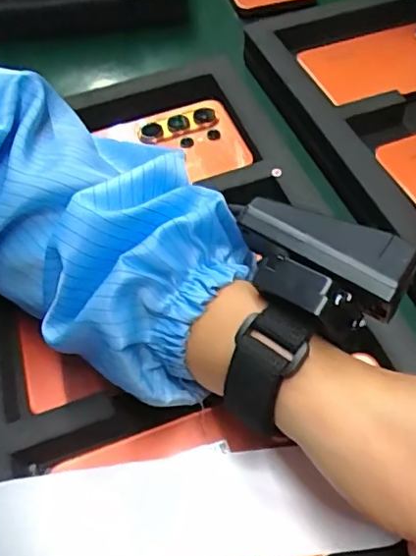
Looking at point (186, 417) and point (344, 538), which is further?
point (186, 417)

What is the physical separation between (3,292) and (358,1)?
37.4cm

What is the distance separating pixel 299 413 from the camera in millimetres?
207

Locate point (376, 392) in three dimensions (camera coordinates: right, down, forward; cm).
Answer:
(6.1, 4.1, 20.6)

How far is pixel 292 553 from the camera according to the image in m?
0.243

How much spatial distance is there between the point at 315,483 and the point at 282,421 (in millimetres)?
60

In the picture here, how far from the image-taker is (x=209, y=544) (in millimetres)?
240

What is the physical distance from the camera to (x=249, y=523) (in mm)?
248

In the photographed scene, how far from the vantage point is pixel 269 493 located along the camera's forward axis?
0.842 feet

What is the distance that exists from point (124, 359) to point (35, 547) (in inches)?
3.28

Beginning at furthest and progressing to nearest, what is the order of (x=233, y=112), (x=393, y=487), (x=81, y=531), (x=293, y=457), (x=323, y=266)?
(x=233, y=112) → (x=293, y=457) → (x=81, y=531) → (x=323, y=266) → (x=393, y=487)

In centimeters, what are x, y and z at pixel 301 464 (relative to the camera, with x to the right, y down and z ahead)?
(4.3, 8.5, 26.3)

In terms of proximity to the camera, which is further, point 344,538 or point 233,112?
point 233,112

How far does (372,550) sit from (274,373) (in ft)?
0.311

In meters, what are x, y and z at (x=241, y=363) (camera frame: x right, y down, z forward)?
(0.013, 0.033, 0.220)

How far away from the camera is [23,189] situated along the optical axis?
0.794ft

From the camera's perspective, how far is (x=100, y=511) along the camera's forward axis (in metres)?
0.244

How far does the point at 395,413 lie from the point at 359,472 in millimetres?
24

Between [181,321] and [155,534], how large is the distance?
0.088m

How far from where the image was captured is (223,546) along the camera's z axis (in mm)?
241

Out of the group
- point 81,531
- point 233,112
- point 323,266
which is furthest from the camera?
point 233,112

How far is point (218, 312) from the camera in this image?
0.229 metres

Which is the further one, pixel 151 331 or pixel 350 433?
pixel 151 331
